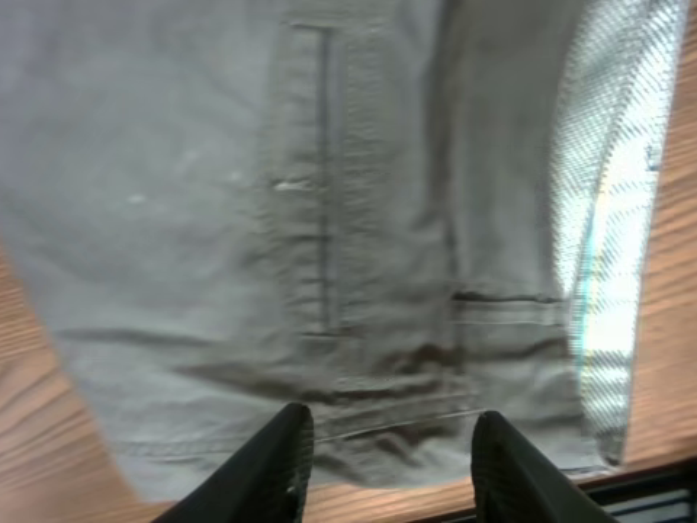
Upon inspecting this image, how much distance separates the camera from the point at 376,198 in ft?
0.734

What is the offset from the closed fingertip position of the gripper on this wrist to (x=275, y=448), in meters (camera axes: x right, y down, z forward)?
(-0.020, -0.005, -0.021)

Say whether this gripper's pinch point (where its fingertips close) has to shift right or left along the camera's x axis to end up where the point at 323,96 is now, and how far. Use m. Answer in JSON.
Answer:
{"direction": "left", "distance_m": 0.019}

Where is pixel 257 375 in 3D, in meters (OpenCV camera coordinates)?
(-0.049, 0.063, 0.265)

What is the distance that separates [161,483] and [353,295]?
0.595 ft

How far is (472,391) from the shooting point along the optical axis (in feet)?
0.807

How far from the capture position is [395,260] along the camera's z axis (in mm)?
234

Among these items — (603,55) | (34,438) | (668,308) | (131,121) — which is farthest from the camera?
(34,438)

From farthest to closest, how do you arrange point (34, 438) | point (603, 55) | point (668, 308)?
point (34, 438) → point (668, 308) → point (603, 55)

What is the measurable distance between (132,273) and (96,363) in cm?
6.3

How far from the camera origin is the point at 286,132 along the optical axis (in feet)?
0.701

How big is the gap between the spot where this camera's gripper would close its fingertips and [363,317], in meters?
0.151

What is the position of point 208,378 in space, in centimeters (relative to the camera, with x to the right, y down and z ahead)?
(-7.7, 6.5, 27.2)

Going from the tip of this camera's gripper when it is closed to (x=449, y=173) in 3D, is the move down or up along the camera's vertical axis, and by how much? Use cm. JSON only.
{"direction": "up", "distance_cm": 7.5}

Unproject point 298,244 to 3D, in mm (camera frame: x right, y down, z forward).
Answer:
(-24, -8, 237)

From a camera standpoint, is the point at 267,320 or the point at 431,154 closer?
the point at 431,154

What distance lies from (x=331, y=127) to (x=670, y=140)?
15.5 centimetres

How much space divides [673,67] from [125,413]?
33.4 cm

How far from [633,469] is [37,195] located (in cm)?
38.3

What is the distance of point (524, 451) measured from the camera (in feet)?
0.229

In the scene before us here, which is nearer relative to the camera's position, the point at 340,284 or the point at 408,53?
the point at 408,53

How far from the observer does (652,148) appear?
201mm

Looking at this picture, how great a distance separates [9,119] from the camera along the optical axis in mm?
220

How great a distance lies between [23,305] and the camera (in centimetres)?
26.4

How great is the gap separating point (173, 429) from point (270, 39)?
0.222 metres

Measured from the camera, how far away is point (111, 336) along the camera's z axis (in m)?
0.267

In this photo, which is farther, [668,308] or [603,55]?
[668,308]
